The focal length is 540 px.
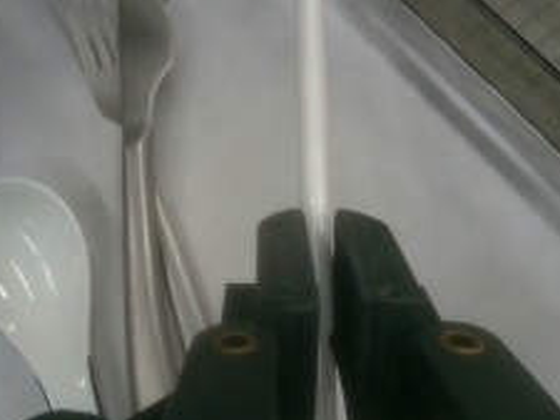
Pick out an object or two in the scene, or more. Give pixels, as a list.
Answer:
- thin white plastic chopstick (309, 68)

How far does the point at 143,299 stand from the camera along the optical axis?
0.604 ft

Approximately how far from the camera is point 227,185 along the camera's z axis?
205 mm

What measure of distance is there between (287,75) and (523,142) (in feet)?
0.311

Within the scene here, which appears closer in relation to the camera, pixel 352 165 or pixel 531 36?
pixel 531 36

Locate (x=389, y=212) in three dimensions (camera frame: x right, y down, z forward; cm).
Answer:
(4.0, 0.1, 20.0)

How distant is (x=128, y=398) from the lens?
18.2 centimetres

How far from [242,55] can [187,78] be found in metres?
0.024

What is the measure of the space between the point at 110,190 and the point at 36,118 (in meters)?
0.045

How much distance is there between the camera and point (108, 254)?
19.8 centimetres

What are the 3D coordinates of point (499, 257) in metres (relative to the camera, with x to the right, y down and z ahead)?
(0.078, 0.017, 0.195)

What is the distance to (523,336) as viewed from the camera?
18.7 cm

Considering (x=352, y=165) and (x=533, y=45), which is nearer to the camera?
(x=533, y=45)

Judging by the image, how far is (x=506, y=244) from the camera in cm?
19.6

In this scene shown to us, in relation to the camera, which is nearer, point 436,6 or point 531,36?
point 531,36

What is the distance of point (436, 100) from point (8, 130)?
0.169m

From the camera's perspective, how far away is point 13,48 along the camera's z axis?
224 mm

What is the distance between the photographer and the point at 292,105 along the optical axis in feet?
0.701
